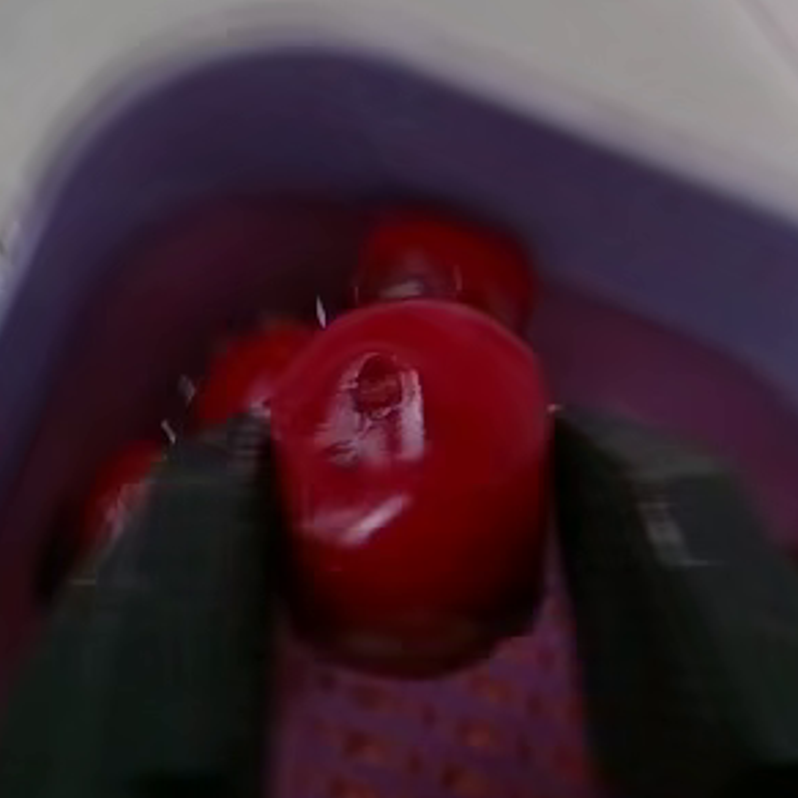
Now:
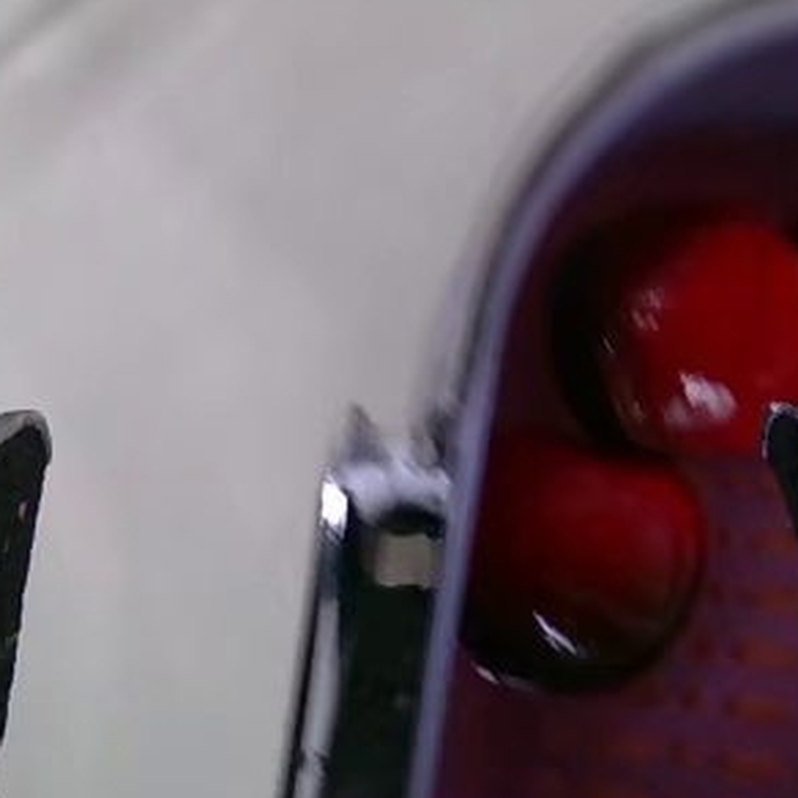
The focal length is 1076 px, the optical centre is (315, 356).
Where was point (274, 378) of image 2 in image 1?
out of view
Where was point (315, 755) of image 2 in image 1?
out of view
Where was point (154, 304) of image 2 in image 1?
out of view
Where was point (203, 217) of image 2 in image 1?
out of view
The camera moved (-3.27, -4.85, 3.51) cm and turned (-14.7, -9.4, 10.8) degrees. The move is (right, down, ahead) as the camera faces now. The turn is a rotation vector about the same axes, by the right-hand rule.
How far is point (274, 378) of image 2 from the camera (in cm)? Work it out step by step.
Same point in image 1: out of view, so can't triangulate
Depth ≈ 15.9 cm
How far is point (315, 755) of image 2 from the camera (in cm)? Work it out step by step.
Same point in image 1: out of view, so can't triangulate
Depth ≈ 9.1 cm
